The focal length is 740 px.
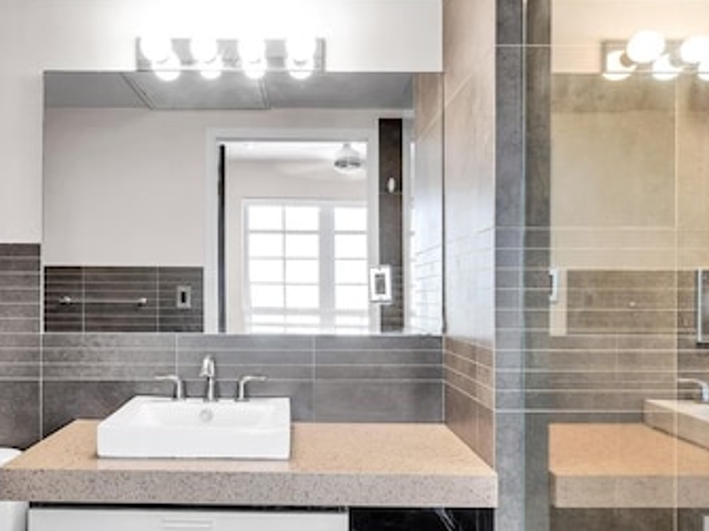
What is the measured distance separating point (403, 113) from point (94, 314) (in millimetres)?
1253

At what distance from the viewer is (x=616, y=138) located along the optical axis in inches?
58.9

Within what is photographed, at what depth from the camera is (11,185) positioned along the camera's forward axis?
2393 mm

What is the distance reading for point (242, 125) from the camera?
252 cm

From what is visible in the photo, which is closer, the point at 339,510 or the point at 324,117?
the point at 339,510

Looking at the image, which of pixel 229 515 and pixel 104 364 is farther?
pixel 104 364

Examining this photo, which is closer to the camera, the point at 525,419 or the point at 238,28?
the point at 525,419

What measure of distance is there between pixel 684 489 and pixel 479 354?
0.90m

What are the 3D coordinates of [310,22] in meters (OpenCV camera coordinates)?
(-0.16, -0.82, 2.55)

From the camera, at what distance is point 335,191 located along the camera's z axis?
8.33 ft

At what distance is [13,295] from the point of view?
2372mm

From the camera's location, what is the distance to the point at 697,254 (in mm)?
1206

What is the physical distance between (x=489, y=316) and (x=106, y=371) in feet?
4.19

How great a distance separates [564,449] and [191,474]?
0.87 meters

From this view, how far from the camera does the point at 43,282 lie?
7.85 feet

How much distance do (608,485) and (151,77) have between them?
1.86 m

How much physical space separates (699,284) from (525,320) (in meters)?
0.68

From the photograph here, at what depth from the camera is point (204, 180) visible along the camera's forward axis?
98.5 inches

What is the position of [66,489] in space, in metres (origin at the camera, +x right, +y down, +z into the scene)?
(-0.72, 0.56, 1.74)

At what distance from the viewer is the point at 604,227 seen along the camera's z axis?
1.54 meters

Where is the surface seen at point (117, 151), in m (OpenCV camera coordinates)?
(-0.81, -0.39, 2.46)
